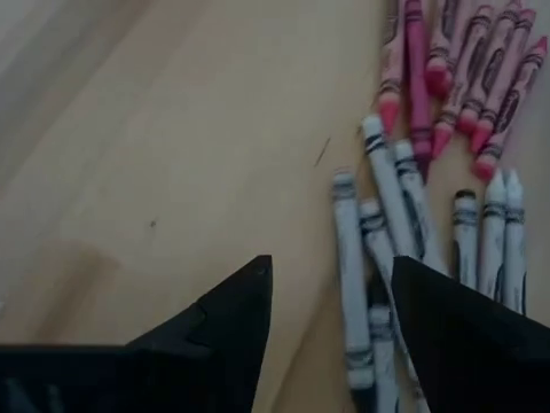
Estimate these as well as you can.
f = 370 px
Query: Tell me the along-axis distance from the gripper's tips to the grey-white crayon seen at (359,350). I need it in centimeters. Roughly is fine. Answer in JSON.
Result: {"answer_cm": 1}
Query: What move in the plane perpendicular to the gripper's axis makes the tool tip face the grey-white crayon seen at (359,350) head-on, in centimeters? Roughly is fine. Answer in JSON. Use signs: + is right and down.
Result: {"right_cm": 1, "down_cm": 4}
